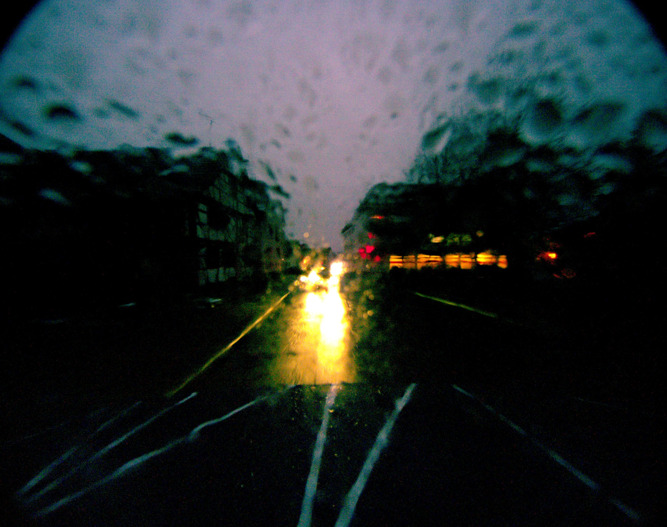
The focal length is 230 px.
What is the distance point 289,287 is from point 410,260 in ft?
76.3

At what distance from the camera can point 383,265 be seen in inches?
1421

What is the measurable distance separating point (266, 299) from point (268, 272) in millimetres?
10509

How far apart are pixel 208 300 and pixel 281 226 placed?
18.1 metres

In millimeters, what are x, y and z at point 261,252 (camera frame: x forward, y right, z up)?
(20257, -6346, 1191)

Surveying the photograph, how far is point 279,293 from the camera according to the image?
14114 millimetres

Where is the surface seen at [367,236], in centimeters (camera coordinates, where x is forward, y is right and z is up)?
(3429, 485, 439)

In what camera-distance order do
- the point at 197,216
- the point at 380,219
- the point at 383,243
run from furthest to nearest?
the point at 380,219, the point at 383,243, the point at 197,216

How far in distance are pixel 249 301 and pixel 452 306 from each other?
8472 mm

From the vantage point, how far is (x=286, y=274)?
28.8 metres

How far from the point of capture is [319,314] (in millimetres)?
7955

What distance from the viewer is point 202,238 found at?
11.8m

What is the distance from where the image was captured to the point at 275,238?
2407 centimetres

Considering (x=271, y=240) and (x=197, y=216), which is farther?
(x=271, y=240)

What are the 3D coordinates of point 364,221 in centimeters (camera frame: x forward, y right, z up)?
(3576, 452, 679)

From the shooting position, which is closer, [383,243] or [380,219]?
[383,243]

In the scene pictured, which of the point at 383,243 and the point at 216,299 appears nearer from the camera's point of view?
the point at 216,299

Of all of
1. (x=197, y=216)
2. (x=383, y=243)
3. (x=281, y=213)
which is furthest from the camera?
(x=383, y=243)

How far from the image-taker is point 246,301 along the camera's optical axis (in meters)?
10.7

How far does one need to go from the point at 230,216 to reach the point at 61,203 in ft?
24.6

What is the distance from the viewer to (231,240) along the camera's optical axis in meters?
14.8

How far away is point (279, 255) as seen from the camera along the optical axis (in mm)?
25863

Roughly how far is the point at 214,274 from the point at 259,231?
797 centimetres
